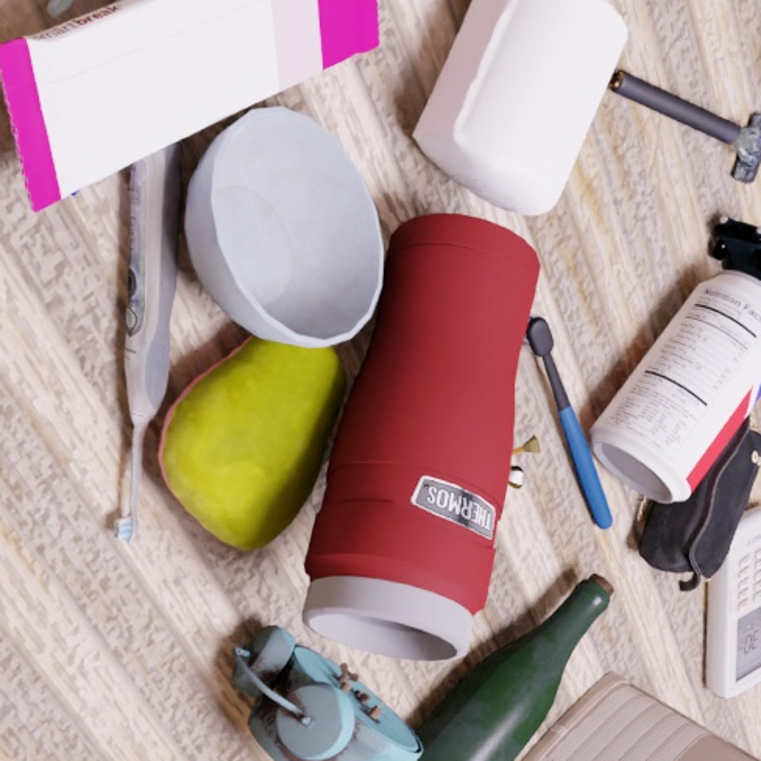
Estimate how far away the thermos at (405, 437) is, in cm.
68.1
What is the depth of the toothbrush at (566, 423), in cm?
83.6
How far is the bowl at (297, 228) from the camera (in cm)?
63.6
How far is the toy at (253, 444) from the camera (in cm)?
67.0
